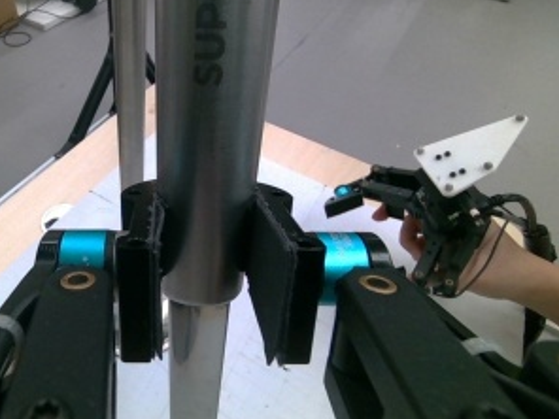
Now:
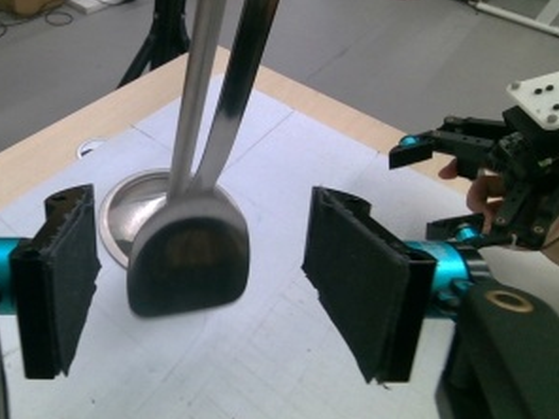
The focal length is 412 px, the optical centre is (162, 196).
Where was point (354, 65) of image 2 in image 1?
[313, 53]
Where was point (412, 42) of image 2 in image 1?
[368, 22]
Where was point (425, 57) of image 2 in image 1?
[382, 37]
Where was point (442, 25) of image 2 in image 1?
[395, 1]
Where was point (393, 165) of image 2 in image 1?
[330, 214]
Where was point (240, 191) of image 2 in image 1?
hidden
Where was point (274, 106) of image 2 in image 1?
hidden
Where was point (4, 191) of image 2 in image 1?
out of view
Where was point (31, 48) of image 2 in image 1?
out of view
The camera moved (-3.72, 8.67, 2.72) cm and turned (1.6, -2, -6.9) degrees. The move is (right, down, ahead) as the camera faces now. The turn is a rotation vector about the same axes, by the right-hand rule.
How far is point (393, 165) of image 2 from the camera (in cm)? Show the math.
Match in image 1: (330, 214)
Lens distortion: small
Corrected for the turn = (330, 214) rotated by (-1.6, 2, 6.9) degrees = (343, 247)
Disparity in y = 247 - 165 = 82 px
Pixels from centre = 247 - 196 = 51 px
Depth = (focal length * move down - pixels from centre * move ahead) / disparity = (412 * 8.67 - 51 * 2.72) / 82 = (3572.04 - 138.72) / 82 = 3433.32 / 82 = 41.9 cm
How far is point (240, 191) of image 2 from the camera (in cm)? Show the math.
Match in image 1: hidden, so can't triangulate
Depth by eye: about 46.0 cm
